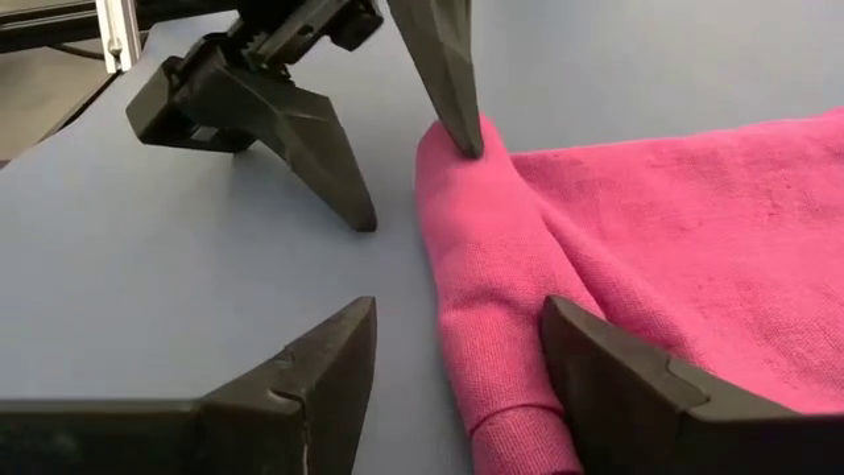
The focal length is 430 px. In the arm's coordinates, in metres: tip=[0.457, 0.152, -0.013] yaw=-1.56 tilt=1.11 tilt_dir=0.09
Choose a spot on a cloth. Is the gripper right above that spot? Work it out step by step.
Cloth: pixel (678, 231)
Spot straight below the gripper: (466, 319)
Offset right in the picture ≈ 0.079 m
Offset up in the picture ≈ 0.047 m
Picture right, in the arm's axes = (cos(yaw), sin(yaw)) = (cos(-1.56), sin(-1.56)) = (0.011, -1.000)
Picture up, in the arm's axes = (-sin(yaw), cos(yaw)) = (1.000, 0.011)
Move = offset right × picture right + offset up × picture up = 0.079 × (0.011, -1.000) + 0.047 × (1.000, 0.011) = (0.048, -0.078) m
New position = tip + move = (0.457, 0.152) + (0.048, -0.078) = (0.505, 0.074) m
Length of the move = √(0.048² + (-0.078)²) = 0.092 m
Lined up (within 0.02 m)? 0.092 ≥ 0.02, so no
